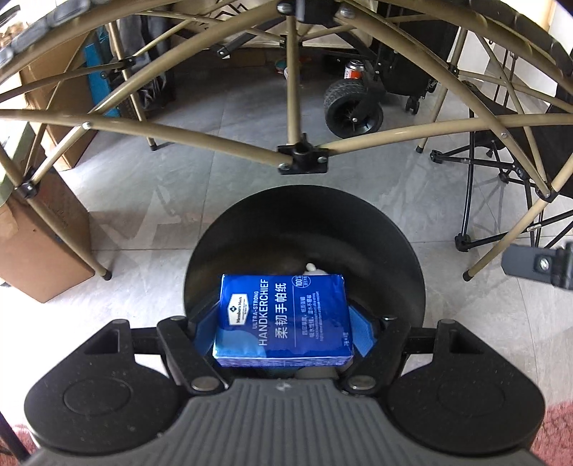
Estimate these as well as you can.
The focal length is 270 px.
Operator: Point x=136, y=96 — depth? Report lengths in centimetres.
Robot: 56.2 cm
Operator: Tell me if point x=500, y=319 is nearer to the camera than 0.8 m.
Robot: yes
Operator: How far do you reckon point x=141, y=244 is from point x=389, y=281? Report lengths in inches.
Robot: 20.7 in
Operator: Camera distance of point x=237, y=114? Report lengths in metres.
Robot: 0.809 m
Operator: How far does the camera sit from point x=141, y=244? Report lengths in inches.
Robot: 21.9 in
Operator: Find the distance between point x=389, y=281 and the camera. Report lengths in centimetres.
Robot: 28.9 cm
